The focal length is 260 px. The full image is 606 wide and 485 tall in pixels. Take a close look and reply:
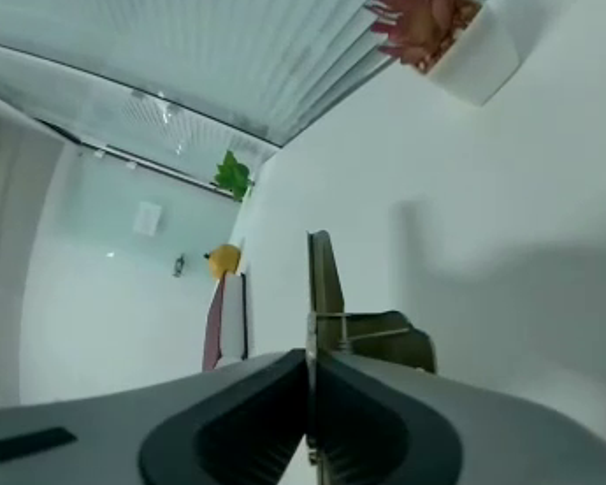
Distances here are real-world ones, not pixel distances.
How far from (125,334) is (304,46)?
125.47 inches

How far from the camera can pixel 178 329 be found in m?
2.694

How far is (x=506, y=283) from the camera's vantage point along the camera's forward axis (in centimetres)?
12.2

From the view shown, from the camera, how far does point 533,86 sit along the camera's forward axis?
0.122m

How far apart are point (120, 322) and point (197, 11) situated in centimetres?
307.8

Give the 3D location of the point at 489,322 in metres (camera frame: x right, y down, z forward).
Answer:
(0.101, 0.045, 0.125)

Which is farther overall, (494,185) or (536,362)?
(494,185)

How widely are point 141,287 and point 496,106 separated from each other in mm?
3022

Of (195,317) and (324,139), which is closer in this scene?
(324,139)

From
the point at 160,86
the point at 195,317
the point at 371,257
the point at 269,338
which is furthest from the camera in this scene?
the point at 195,317

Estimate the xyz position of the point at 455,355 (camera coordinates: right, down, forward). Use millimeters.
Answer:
(89, 67, 137)

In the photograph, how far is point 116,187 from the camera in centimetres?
228.7

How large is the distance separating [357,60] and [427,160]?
0.266 metres

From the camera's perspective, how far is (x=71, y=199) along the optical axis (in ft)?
7.039

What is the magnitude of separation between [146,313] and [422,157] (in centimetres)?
305.3

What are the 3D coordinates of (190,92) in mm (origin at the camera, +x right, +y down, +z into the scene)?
(-257, -338, 523)

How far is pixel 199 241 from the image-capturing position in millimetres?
2641

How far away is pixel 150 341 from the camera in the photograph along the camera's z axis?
2615mm

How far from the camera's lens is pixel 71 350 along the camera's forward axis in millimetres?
2332

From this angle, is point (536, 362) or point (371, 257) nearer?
point (536, 362)

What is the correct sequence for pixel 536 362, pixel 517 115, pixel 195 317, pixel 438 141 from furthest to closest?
pixel 195 317
pixel 438 141
pixel 517 115
pixel 536 362

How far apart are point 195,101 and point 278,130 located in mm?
216

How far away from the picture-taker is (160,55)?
40.4 centimetres
